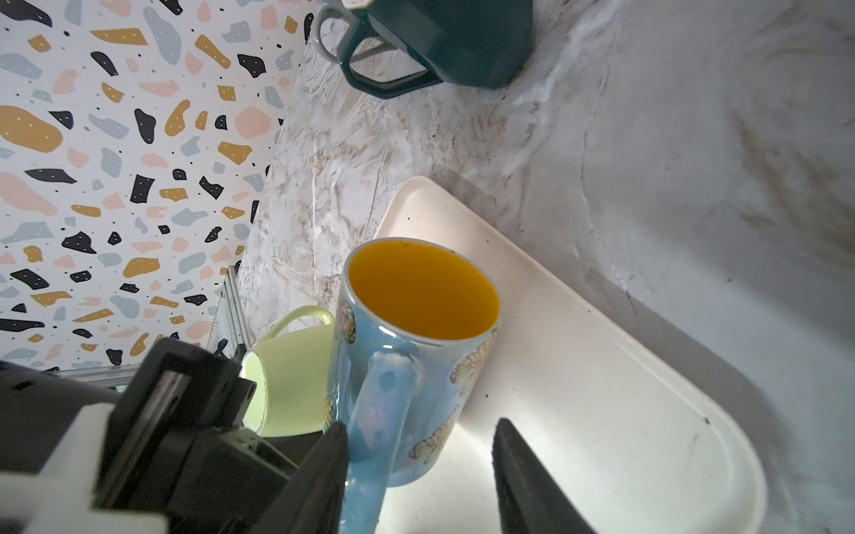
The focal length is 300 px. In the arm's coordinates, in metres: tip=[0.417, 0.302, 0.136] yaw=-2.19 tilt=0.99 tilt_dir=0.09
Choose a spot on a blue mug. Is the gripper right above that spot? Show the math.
Blue mug: at (462, 384)
Going straight down, the gripper lands at: (554, 389)
Offset right in the image ≈ -0.013 m
Offset up in the image ≈ 0.009 m
Image right, in the arm's axes = (cos(yaw), sin(yaw)) = (cos(-2.19), sin(-2.19)) = (-0.580, -0.814)
Image up, in the arm's axes = (-sin(yaw), cos(yaw)) = (0.814, -0.580)
Move = offset right × image right + offset up × image up = -0.013 × (-0.580, -0.814) + 0.009 × (0.814, -0.580) = (0.015, 0.005) m
Target = tip + move = (0.417, 0.302) + (0.015, 0.005) = (0.432, 0.307) m
Length of the move = √(0.015² + 0.005²) = 0.016 m
Lined up (within 0.02 m)? 0.016 < 0.02, so yes
